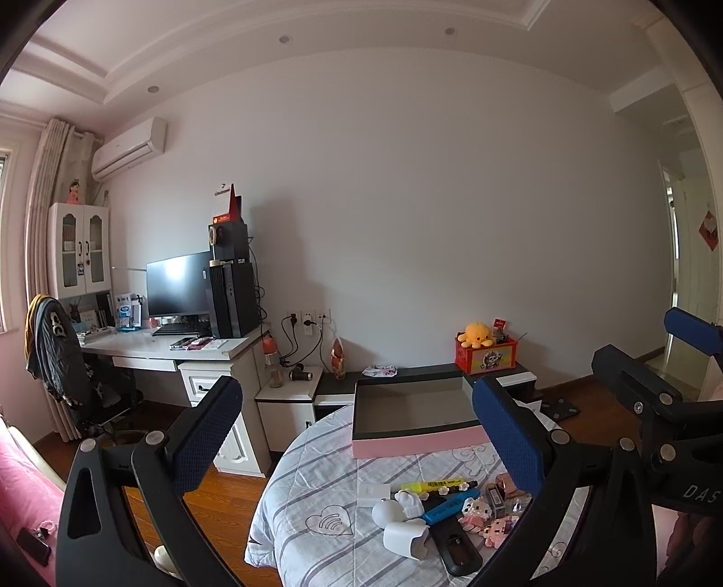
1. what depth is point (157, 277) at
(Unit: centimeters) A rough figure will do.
145 cm.
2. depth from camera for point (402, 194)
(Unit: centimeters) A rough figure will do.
151 cm.
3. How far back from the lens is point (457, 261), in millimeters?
1541 mm.
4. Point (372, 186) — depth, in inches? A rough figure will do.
60 in.
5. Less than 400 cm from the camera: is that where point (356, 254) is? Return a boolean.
True
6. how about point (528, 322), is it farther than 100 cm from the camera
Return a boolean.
True
